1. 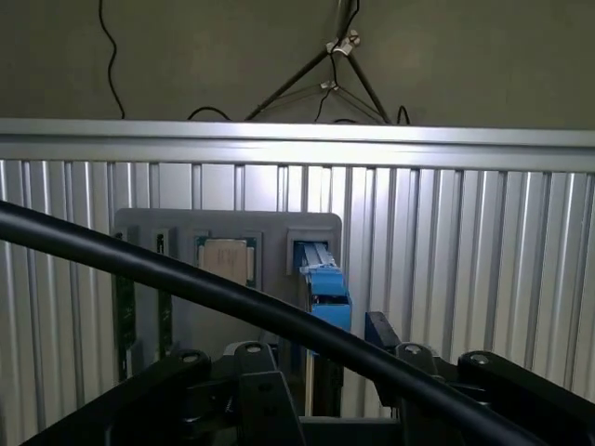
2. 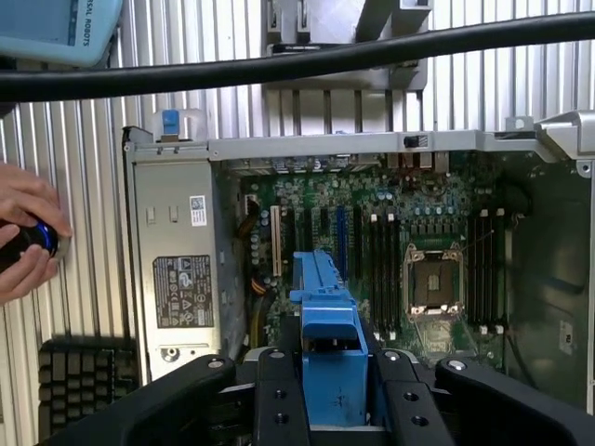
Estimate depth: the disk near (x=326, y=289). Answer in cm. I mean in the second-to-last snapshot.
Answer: 17.2
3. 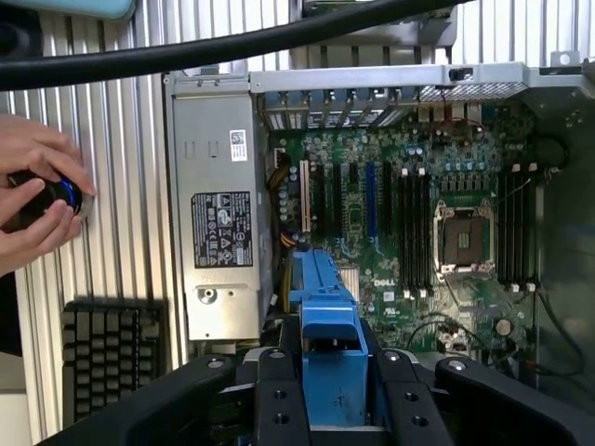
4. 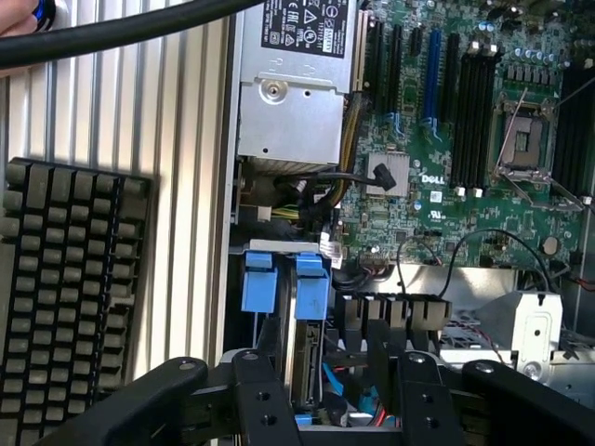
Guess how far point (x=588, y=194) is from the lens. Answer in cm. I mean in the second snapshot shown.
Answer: 31.2
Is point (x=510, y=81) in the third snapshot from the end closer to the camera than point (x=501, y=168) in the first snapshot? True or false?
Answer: False.
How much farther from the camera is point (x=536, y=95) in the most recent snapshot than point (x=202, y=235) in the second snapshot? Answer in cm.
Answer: 8.9
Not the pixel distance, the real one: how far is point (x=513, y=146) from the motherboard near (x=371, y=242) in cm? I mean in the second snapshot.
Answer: 19.5
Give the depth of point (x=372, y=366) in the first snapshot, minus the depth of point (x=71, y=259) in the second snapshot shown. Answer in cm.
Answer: -41.2
